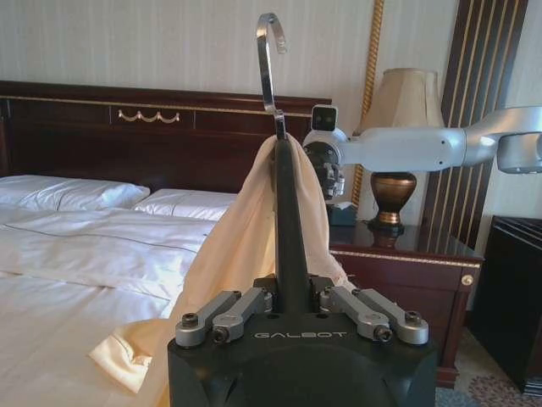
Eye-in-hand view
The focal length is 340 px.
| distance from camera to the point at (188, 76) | 1.81 meters. |
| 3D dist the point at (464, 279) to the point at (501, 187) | 0.72 meters. |
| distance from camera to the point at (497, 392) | 1.43 meters. |
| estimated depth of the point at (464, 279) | 1.31 meters. |
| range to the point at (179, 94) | 1.77 meters. |
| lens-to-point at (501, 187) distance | 1.73 meters. |
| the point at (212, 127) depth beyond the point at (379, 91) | 0.28 meters. |
